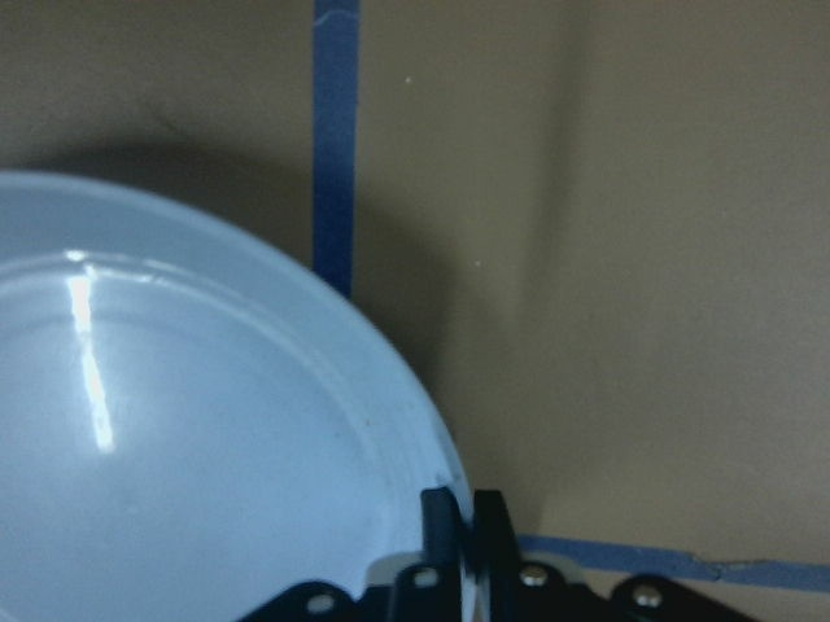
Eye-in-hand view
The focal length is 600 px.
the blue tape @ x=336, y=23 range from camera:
13.1 centimeters
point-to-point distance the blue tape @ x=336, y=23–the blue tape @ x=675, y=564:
16.9 centimeters
